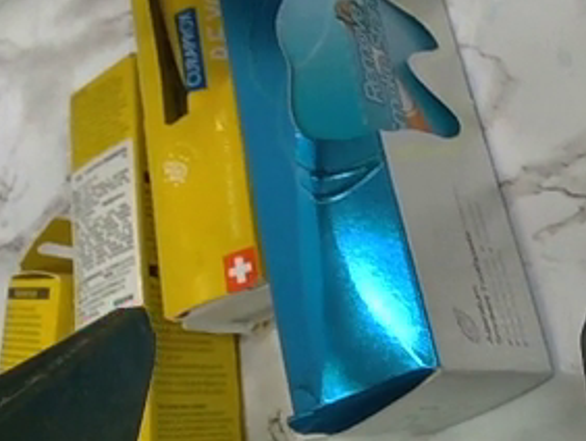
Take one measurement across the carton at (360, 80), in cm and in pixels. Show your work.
Real size ≈ 6.0 cm
Edges: (239, 101), (460, 64)
Apparent size = sqrt((460 - 239)^2 + (101 - 64)^2) = 224 px
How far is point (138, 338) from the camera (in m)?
0.145
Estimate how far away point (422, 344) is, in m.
0.161
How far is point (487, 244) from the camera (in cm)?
19.3
